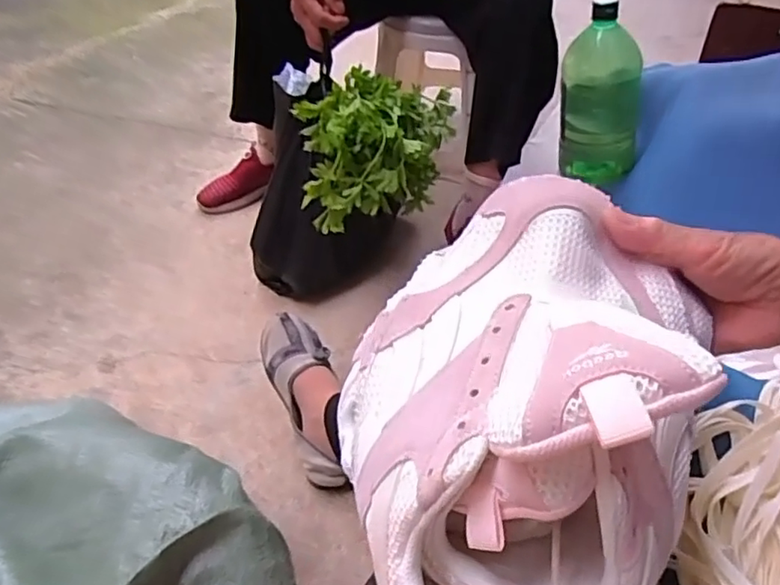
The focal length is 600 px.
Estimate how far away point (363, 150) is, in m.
0.79
